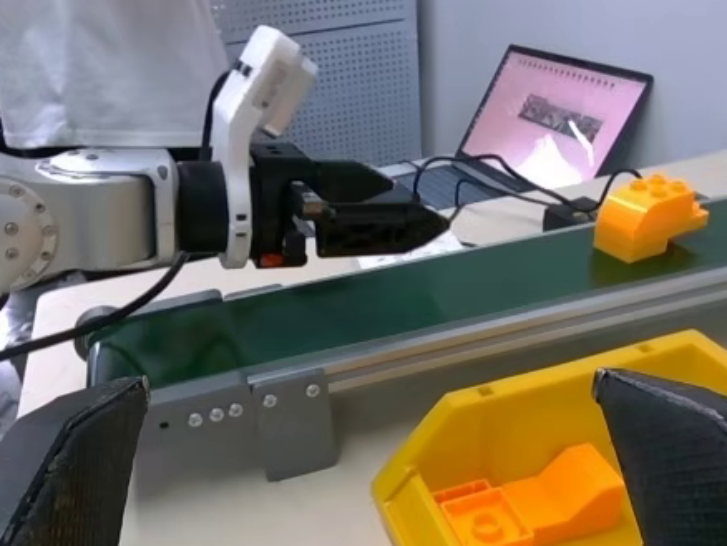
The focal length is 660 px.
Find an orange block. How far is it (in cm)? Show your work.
Position in the image: (656, 209)
Endpoints: (624, 187), (665, 250)
Apparent size = √((665 − 624)² + (250 − 187)²) = 75 px
Actual size ≈ 4.5 cm
Depth = focal length × actual size ÷ apparent size = 660 × 4.5 ÷ 75 = 39.6 cm
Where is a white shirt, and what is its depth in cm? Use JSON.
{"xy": [100, 40], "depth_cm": 92.5}
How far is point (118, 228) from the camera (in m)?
0.314
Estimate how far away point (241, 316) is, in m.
0.379
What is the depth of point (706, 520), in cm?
7.6
